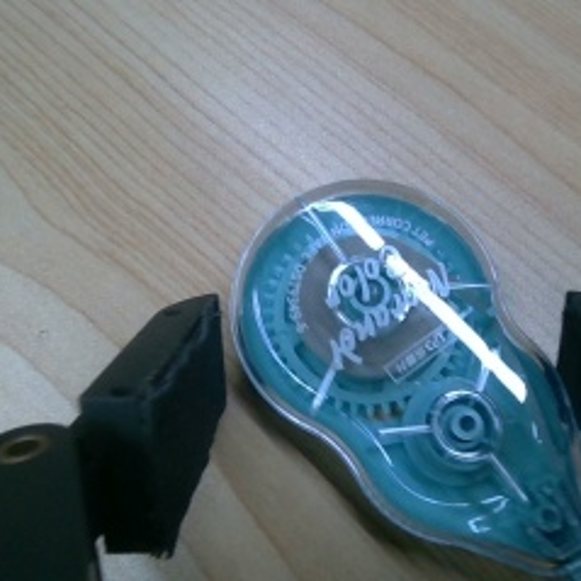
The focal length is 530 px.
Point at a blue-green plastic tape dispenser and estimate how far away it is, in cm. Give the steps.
Pixel: (390, 356)
Endpoints: (341, 458), (533, 345)
Size in pixels = √((533 - 341)² + (458 - 345)²) = 223 px
True size ≈ 3.9 cm
Depth = focal length · true size / size in pixels = 530 · 3.9 / 223 = 9.3 cm
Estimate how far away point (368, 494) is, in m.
0.094
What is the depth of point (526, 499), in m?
0.092
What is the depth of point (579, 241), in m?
0.120
